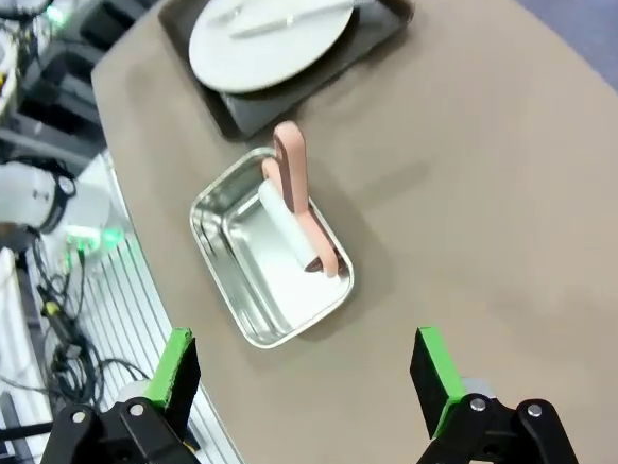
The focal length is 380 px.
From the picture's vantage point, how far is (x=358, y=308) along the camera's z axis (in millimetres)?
378

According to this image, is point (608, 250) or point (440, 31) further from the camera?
point (440, 31)

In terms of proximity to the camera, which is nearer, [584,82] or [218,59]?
[584,82]

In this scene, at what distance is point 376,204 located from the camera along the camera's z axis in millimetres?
391

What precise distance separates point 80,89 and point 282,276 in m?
1.803

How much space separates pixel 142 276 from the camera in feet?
2.262

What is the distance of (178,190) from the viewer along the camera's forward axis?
1.643 ft

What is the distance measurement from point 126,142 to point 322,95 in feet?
1.104

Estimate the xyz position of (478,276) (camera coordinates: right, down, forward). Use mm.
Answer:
(160, 42, 338)

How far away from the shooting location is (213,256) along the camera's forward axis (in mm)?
401

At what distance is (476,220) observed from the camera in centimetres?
34.9

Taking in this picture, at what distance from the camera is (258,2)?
1.662 ft

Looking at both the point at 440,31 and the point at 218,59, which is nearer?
the point at 440,31

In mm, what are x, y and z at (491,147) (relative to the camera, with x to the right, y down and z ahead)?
(184, -87, 355)

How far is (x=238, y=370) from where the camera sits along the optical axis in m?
0.415

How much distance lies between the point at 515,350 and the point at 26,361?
1.039m

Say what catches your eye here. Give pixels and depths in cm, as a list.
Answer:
- pan (271,259): 42.5 cm
- table (503,170): 34.6 cm
- plate (273,36): 47.6 cm

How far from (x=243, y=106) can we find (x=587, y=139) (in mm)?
414
